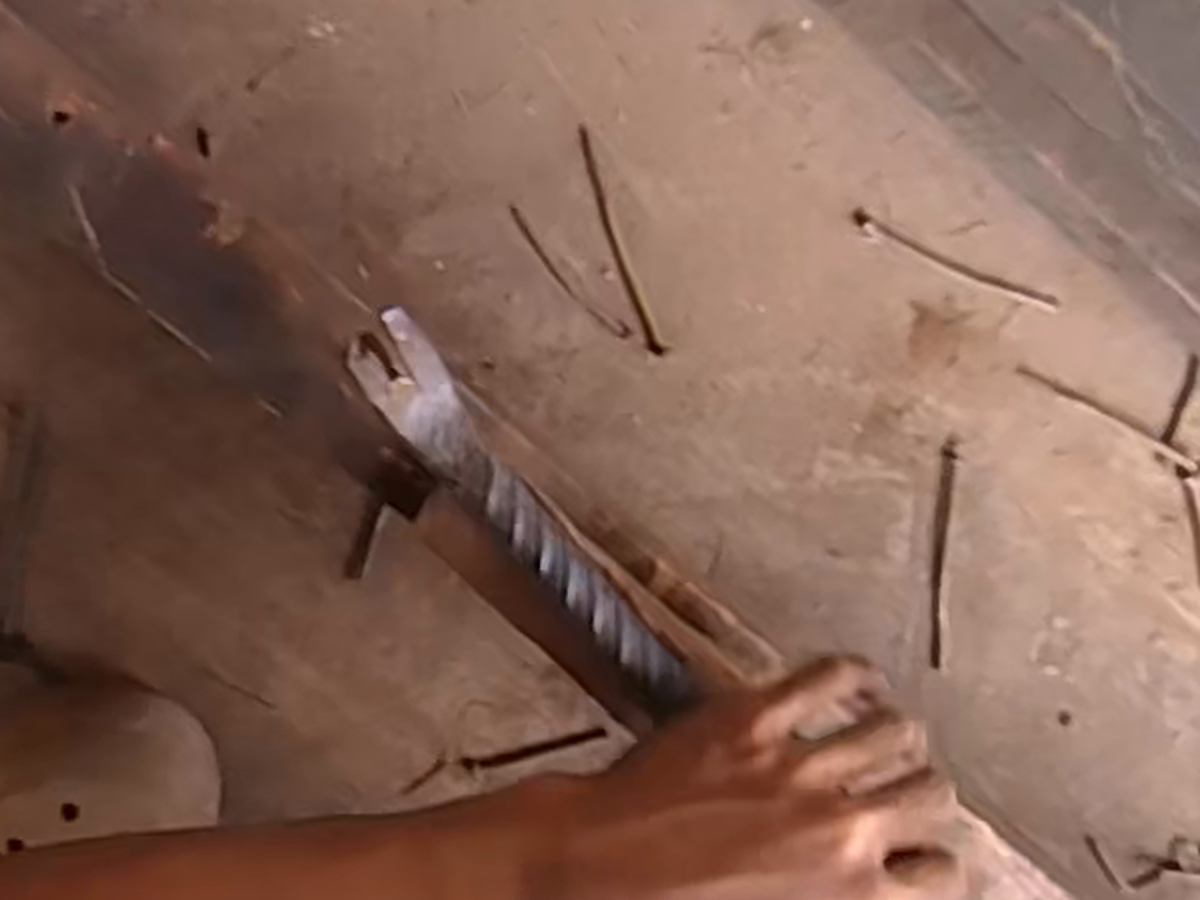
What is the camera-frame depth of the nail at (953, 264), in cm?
53.2
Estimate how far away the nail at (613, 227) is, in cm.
51.8
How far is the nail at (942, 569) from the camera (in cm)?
54.3
